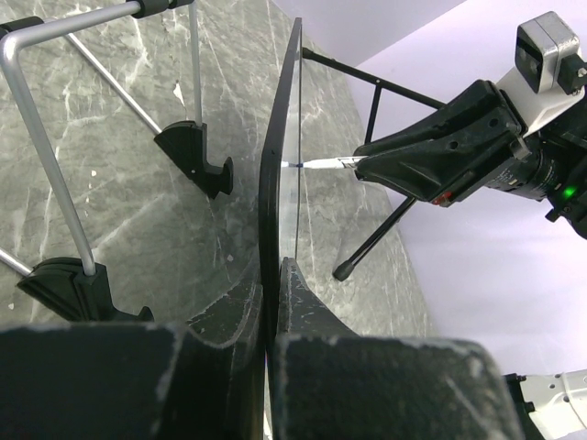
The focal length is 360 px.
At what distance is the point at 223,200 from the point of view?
33.5 cm

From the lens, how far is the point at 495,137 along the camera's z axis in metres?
0.274

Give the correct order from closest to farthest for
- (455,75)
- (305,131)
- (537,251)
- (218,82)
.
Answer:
(218,82) → (305,131) → (537,251) → (455,75)

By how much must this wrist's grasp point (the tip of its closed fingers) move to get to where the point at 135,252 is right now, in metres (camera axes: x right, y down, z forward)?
(-0.099, 0.002, 0.089)

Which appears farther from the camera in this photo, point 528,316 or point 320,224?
point 528,316

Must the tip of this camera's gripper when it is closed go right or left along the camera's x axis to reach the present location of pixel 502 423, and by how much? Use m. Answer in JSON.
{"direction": "right", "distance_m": 0.024}

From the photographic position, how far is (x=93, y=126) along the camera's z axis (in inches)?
9.67

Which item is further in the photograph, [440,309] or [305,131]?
[440,309]

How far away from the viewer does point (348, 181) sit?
64.6 cm

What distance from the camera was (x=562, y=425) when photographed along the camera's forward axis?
0.437 meters

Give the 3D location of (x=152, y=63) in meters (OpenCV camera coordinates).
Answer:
(-0.124, -0.142, 0.318)

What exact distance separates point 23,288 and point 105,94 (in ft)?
0.505

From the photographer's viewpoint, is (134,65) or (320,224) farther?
(320,224)

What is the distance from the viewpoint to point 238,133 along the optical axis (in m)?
0.396

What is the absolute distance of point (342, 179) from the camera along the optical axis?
62.3 centimetres

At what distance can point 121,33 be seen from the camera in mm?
298

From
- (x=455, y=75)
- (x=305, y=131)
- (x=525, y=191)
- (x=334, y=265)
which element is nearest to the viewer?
(x=525, y=191)

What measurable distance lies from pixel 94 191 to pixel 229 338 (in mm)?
203

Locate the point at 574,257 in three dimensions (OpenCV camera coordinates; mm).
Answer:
(553, 68, 695)

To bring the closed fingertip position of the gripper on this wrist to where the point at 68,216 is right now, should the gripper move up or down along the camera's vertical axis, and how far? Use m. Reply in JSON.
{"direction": "up", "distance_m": 0.020}

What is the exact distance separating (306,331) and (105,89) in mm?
267

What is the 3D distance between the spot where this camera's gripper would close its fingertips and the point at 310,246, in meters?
0.296

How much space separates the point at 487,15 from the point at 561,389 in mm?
738

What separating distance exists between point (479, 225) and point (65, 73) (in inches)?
30.87

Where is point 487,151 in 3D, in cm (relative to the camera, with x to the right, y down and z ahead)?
(15.8, -5.7, 28.8)

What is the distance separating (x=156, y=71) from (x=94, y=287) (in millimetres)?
223

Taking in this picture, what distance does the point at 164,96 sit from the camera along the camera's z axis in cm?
31.6
